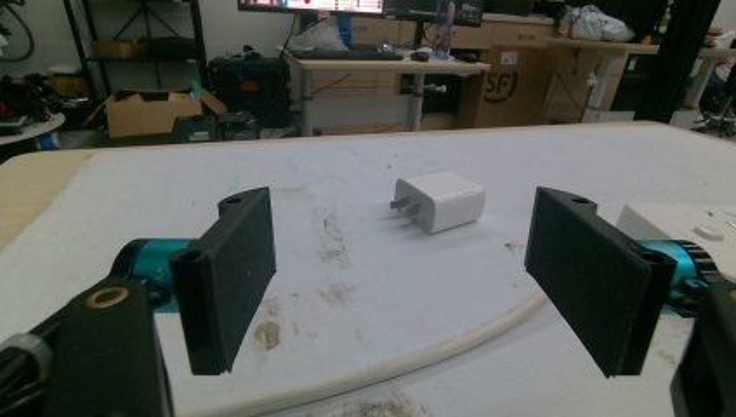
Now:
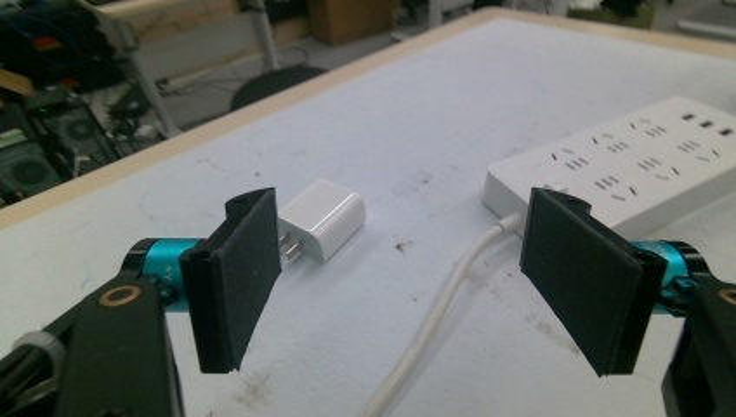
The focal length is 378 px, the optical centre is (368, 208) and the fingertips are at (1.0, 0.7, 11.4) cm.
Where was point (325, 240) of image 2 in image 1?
[442, 209]
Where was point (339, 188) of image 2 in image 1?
[467, 181]
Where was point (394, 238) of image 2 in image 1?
[505, 239]
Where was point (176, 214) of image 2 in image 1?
[314, 171]
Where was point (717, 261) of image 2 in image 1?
out of view
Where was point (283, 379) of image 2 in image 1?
[366, 296]
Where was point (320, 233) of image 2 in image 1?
[440, 201]
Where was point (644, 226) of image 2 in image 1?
out of view
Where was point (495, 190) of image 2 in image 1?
[631, 222]
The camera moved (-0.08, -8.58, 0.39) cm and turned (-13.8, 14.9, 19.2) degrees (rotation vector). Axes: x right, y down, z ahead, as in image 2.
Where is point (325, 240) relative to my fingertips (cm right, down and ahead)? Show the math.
In image 1: (442, 209)
Lens distortion: small
Without the rotation = (442, 209) rotated by (13.8, -14.9, -19.2) degrees = (326, 110)
Shift in y = 110 − 240 = -130 px
Pixels from centre = 110 − 208 = -98 px
Depth = (focal length × move down − pixels from centre × move ahead) ÷ shift = (378 × (-8.58) − (-98) × 0.39) ÷ (-130) = (-3243.24 − (-38.22)) ÷ (-130) = -3205.02 ÷ (-130) = 24.7 cm
Right of the camera = (x − centre x) × depth ÷ focal length = (325 − 368) × 24.7 ÷ 378 = -2.8 cm
Down from the camera = (y − centre y) × depth ÷ focal length = (240 − 208) × 24.7 ÷ 378 = 2.1 cm
From the fingertips = (right, down, depth) − fingertips = (-2.8, 2.1, 24.7) − (1.0, 0.7, 11.4) = (-3.8, 1.4, 13.3) cm
Would the fingertips close on that exact spot? no
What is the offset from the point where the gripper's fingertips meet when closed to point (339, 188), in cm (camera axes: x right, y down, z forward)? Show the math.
In image 1: (467, 181)
Lens distortion: small
Without the rotation = (467, 181) rotated by (13.8, -14.9, -19.2) degrees = (340, 74)
Shift in y = 74 − 188 = -114 px
Pixels from centre = 74 − 208 = -134 px
Depth = (focal length × move down − pixels from centre × move ahead) ÷ shift = (378 × (-8.58) − (-134) × 0.39) ÷ (-114) = (-3243.24 − (-52.26)) ÷ (-114) = -3190.98 ÷ (-114) = 28.0 cm
Right of the camera = (x − centre x) × depth ÷ focal length = (339 − 368) × 28.0 ÷ 378 = -2.1 cm
Down from the camera = (y − centre y) × depth ÷ focal length = (188 − 208) × 28.0 ÷ 378 = -1.5 cm
From the fingertips = (right, down, depth) − fingertips = (-2.1, -1.5, 28.0) − (1.0, 0.7, 11.4) = (-3.1, -2.2, 16.6) cm
Would the fingertips close on that exact spot? no
